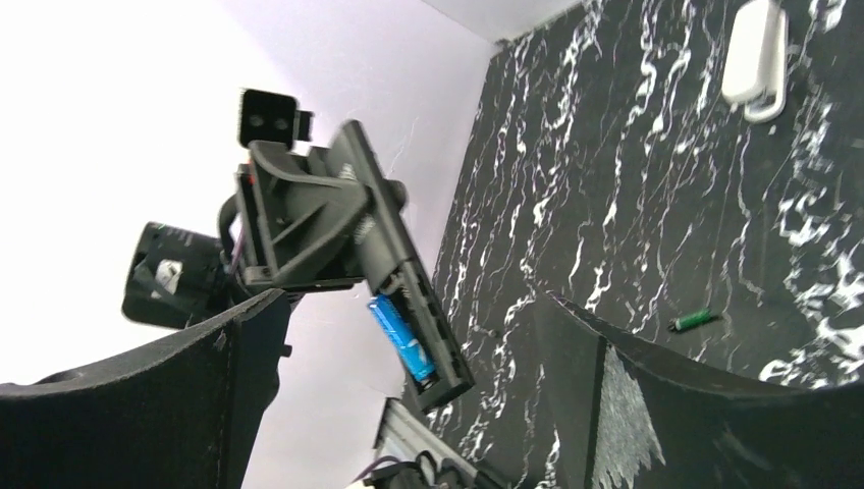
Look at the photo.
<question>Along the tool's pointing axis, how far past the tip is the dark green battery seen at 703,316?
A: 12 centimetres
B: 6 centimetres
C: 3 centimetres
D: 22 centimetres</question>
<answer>A</answer>
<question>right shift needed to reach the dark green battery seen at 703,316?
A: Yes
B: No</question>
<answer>A</answer>
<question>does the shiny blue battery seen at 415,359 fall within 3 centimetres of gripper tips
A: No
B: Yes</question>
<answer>A</answer>
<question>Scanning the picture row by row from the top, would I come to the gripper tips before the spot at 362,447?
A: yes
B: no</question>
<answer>A</answer>
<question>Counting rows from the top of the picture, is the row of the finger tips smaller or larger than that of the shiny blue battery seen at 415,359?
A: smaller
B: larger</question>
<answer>A</answer>
